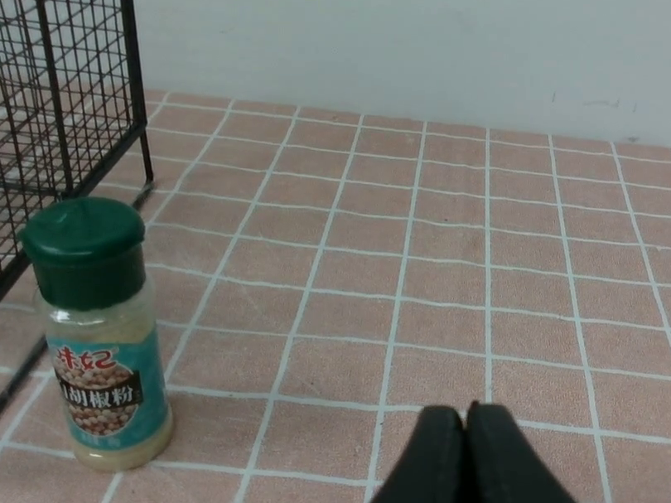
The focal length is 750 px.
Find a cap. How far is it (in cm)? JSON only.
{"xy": [83, 234], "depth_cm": 24.9}
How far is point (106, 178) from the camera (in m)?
0.472
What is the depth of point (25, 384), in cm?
33.0
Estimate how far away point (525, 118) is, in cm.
59.4
